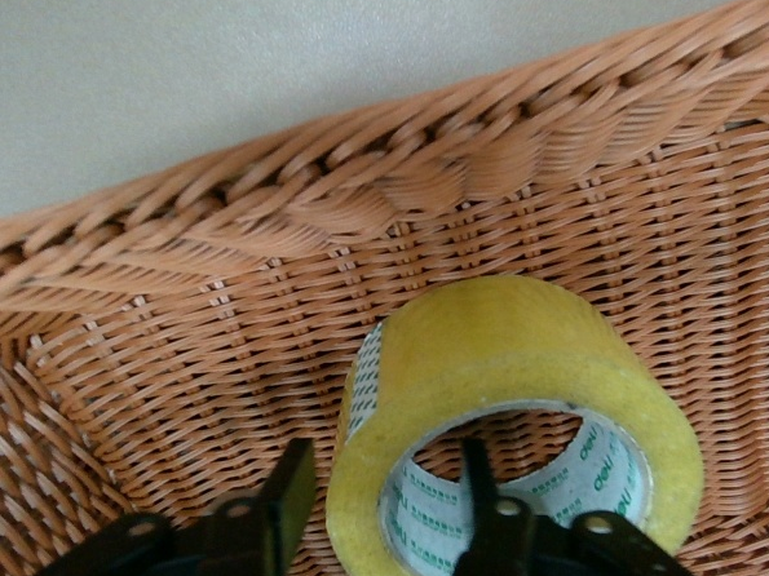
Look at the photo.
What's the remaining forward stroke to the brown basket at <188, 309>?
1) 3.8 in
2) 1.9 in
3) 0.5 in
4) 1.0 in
3)
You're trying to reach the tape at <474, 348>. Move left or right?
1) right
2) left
1)
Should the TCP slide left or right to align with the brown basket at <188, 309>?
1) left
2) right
1)
